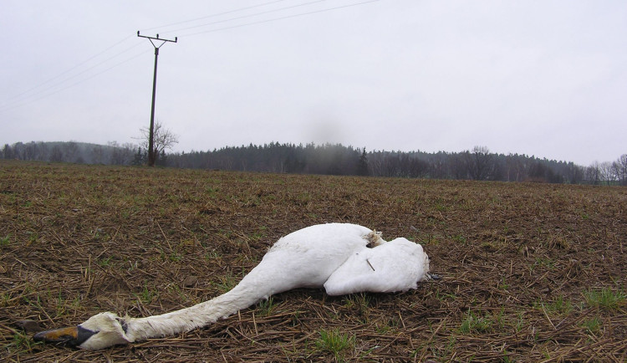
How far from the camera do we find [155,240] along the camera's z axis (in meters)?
4.09

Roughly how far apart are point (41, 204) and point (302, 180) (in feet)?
34.6

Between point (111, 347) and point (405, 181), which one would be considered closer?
point (111, 347)

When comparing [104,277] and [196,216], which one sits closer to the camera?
[104,277]

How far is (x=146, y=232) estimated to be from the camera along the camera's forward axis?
14.2 feet

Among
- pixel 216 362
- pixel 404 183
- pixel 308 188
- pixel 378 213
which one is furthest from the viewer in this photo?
pixel 404 183

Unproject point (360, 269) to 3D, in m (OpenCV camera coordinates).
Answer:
(0.38, 0.71, 2.73)

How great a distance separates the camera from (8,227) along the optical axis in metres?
4.09

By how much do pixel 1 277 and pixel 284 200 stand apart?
4.88 m

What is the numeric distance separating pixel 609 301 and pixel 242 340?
2.80m

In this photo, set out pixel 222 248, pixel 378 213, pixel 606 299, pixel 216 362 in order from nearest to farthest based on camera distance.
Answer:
pixel 216 362, pixel 606 299, pixel 222 248, pixel 378 213

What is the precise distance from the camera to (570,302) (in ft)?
9.11

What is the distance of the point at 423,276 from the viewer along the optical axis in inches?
119

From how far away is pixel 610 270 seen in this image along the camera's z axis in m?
3.52

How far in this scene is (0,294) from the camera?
8.40ft

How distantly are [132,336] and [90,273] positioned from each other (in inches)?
53.3

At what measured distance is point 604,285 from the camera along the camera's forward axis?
3.17 metres

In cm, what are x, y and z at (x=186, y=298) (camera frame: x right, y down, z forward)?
(-103, 95, 274)

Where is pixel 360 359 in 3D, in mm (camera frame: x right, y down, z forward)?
(280, 1052, 1998)

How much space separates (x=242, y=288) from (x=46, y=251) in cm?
240

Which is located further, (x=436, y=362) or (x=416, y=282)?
(x=416, y=282)

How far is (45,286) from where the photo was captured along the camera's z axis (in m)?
2.79

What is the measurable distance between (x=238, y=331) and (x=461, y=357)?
1.42 metres
